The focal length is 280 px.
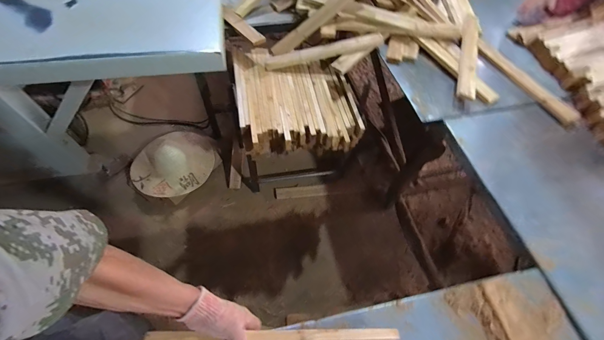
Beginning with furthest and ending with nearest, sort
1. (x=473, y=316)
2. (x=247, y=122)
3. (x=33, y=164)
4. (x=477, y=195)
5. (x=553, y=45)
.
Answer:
(x=477, y=195) → (x=33, y=164) → (x=553, y=45) → (x=247, y=122) → (x=473, y=316)

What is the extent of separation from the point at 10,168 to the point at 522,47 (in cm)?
233.8

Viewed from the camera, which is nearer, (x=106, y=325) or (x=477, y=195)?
(x=106, y=325)

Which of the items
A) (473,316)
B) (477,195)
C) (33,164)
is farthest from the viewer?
(477,195)

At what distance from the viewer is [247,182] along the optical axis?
1516 mm

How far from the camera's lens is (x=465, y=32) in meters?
1.165

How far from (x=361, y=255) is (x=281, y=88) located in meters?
0.922

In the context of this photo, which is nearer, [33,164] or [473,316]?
[473,316]

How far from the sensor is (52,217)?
0.284 metres

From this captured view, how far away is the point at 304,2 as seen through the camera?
46.92 inches

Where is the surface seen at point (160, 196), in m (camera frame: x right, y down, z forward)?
(-0.729, 0.137, 1.425)

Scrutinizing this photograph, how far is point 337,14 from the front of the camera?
3.688ft

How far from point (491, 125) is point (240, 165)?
1161 millimetres

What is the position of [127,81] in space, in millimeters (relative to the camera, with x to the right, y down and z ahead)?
(-1130, -569, 1794)

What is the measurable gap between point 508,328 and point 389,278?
2.277 ft

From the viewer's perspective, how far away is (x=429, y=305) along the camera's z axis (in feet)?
2.184

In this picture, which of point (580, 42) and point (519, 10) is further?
point (519, 10)

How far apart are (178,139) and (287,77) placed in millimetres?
729

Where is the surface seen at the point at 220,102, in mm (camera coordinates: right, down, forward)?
(-436, -361, 1490)

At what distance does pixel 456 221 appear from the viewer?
142.9 cm

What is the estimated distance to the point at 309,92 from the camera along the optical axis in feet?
3.623

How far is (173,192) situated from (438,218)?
4.551ft

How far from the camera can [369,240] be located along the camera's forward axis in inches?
57.32
